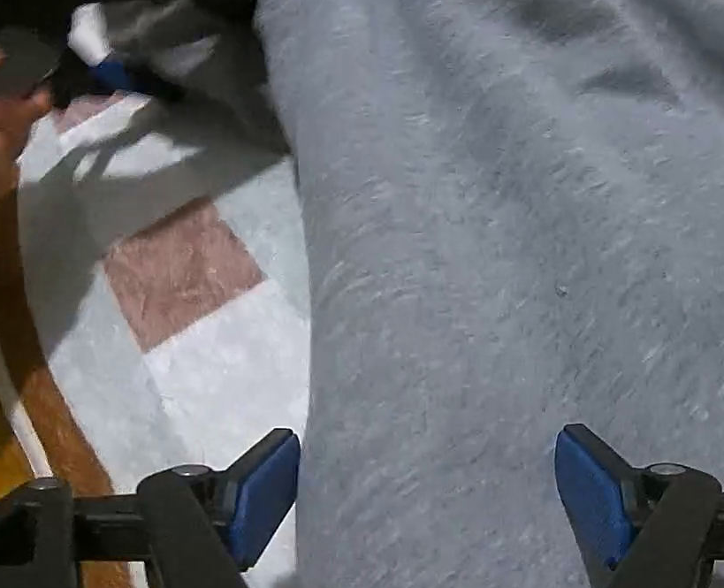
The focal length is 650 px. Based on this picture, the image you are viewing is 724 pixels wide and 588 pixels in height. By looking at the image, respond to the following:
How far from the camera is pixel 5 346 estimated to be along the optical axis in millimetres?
246

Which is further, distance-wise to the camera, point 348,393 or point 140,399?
point 140,399

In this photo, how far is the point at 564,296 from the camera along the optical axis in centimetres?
16.6

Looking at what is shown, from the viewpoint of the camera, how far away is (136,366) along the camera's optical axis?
0.732 ft

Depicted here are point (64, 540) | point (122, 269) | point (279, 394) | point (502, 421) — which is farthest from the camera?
point (122, 269)

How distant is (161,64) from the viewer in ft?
0.969

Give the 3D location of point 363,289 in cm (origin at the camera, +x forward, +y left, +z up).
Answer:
(16.7, 0.0, 0.1)

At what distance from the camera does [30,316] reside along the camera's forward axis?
254 mm

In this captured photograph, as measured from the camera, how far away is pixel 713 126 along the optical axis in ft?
0.652

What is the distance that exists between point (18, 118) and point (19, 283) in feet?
0.296

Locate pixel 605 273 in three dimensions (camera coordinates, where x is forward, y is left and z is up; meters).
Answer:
(0.168, -0.065, 0.005)

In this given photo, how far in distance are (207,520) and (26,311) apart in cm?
21.6

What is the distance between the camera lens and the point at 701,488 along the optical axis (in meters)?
0.083

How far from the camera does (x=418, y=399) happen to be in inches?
5.83

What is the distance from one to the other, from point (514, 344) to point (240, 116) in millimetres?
195

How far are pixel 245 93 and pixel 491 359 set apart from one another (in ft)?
0.621

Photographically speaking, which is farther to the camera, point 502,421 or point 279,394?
point 279,394

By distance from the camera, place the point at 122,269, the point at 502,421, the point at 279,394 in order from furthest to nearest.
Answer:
1. the point at 122,269
2. the point at 279,394
3. the point at 502,421

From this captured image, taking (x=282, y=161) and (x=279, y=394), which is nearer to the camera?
(x=279, y=394)

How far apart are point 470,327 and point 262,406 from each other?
7.8 centimetres

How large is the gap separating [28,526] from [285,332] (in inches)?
5.65

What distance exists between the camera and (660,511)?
0.077 m

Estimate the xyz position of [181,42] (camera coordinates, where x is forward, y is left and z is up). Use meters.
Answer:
(0.281, 0.086, 0.116)
